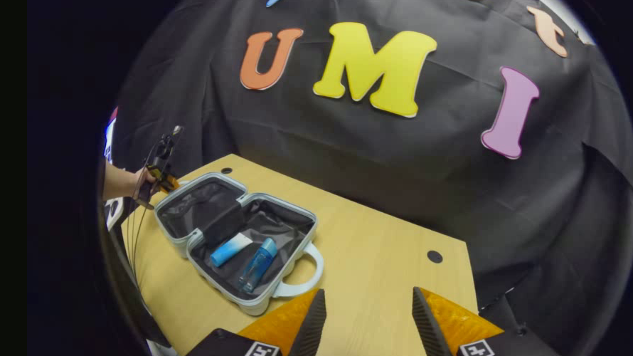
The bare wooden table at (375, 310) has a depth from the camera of 0.36 metres.
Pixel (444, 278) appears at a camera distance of 0.44 metres.
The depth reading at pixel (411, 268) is 0.48 metres.
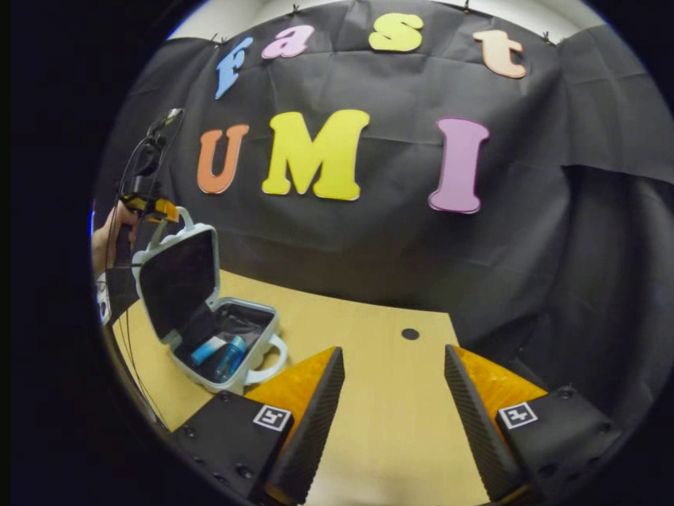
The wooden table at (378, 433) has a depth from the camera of 0.32 metres.
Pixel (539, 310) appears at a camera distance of 0.63 metres.
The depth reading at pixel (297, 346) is 0.57 metres.
